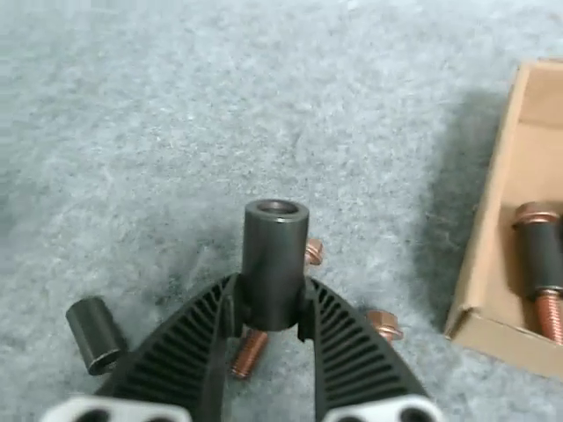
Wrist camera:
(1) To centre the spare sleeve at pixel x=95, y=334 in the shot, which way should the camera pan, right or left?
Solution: Left
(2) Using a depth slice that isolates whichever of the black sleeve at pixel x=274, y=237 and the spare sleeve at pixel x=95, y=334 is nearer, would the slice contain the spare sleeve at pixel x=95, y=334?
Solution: No
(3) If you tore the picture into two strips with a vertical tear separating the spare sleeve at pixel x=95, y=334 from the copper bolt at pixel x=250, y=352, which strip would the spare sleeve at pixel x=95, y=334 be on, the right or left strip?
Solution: Left
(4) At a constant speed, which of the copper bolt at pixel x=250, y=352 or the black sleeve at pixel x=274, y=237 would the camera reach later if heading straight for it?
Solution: The copper bolt
